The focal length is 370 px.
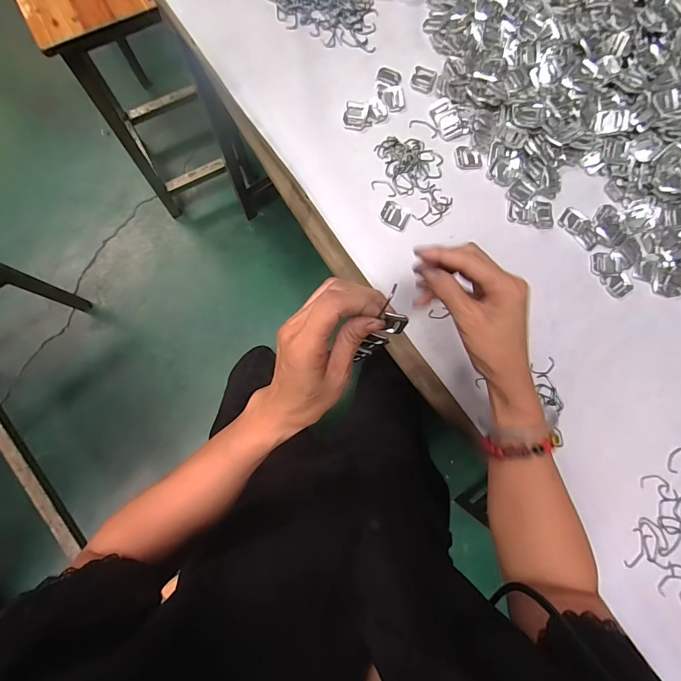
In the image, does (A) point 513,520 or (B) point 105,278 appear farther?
(B) point 105,278

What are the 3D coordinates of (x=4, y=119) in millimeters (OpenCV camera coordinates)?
(-1206, -793, 1329)

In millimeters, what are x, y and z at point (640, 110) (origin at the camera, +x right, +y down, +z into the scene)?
(380, -291, 469)

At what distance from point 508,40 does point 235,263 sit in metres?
0.958

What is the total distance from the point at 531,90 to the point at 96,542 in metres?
0.689

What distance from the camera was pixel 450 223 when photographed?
0.472 metres

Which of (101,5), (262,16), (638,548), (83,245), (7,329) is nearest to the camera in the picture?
(638,548)

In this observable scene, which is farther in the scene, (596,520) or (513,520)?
(596,520)

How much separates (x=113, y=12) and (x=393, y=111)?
593 mm

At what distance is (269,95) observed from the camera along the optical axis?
475 mm

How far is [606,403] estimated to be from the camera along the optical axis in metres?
0.445

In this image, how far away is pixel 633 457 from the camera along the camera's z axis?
44.1 centimetres

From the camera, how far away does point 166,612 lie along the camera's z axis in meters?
0.191

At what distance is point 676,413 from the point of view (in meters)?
0.454

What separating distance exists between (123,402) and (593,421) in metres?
1.213

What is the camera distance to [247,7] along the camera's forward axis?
49.4 centimetres

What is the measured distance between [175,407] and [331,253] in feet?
2.871

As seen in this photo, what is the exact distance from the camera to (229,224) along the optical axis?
1239 millimetres

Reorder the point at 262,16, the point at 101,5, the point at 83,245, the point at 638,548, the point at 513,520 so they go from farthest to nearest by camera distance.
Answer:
the point at 83,245
the point at 101,5
the point at 262,16
the point at 638,548
the point at 513,520

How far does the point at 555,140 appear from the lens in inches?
18.82

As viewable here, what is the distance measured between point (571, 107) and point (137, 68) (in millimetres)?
1390

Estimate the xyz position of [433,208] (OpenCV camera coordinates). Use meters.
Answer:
(0.119, -0.169, 0.473)

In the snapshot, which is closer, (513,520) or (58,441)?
(513,520)
